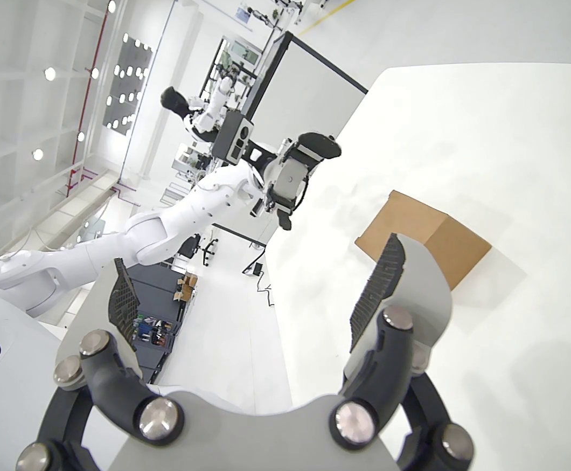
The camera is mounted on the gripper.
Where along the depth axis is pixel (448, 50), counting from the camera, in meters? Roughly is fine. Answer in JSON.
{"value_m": 1.5}
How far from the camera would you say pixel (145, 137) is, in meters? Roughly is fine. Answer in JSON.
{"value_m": 5.5}
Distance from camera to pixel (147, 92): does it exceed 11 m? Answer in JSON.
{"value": false}
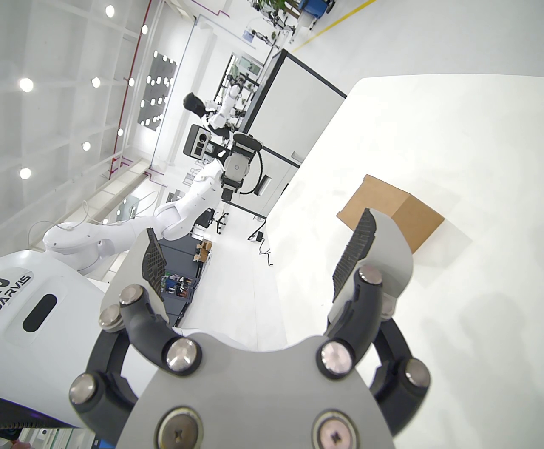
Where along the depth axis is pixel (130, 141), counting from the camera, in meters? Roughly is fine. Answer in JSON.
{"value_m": 5.7}
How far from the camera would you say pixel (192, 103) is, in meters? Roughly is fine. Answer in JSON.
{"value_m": 2.1}
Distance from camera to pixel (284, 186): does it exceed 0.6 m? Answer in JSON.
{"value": true}
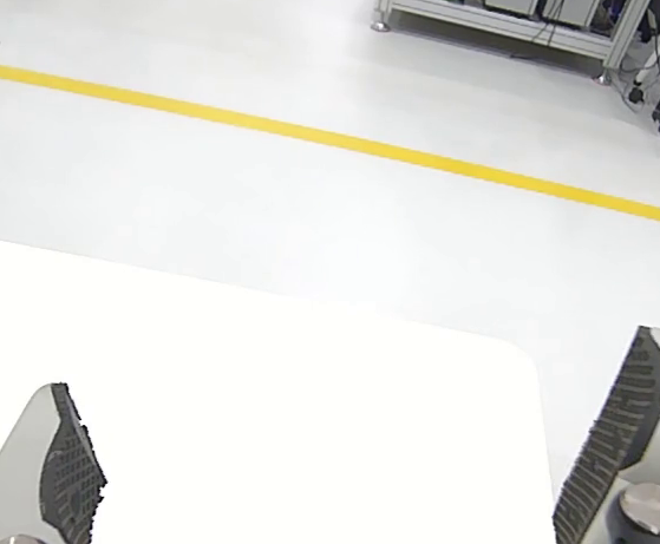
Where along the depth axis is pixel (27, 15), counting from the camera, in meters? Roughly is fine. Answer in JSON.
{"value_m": 2.5}
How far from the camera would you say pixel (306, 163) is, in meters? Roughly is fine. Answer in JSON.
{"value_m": 1.9}
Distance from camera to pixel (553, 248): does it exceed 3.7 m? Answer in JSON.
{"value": false}
